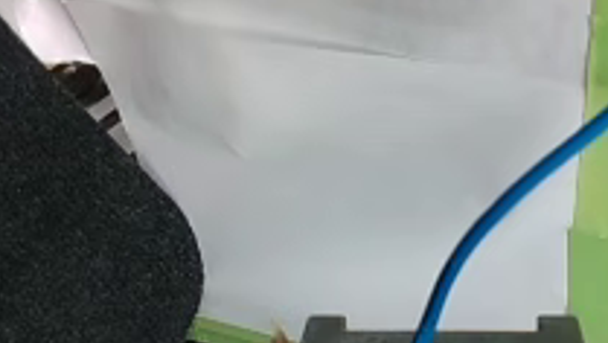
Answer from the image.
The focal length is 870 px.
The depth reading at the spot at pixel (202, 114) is 44 cm.
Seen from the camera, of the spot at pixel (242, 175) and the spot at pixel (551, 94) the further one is the spot at pixel (242, 175).
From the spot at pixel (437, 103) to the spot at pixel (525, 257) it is 8 cm.
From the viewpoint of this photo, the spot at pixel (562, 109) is 31 cm away.
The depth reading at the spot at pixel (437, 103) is 34 cm.
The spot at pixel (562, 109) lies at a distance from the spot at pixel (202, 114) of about 19 cm.
